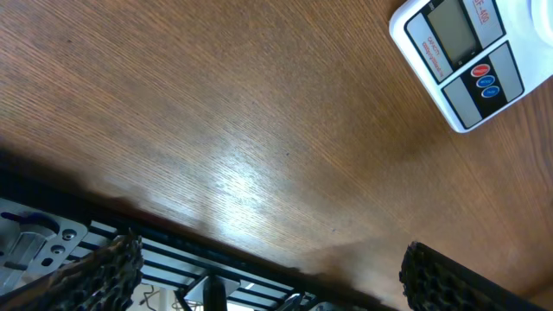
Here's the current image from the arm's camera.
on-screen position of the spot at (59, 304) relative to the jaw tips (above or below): Below.
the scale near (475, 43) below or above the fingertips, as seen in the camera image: Above.
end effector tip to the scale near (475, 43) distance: 22.7 centimetres.
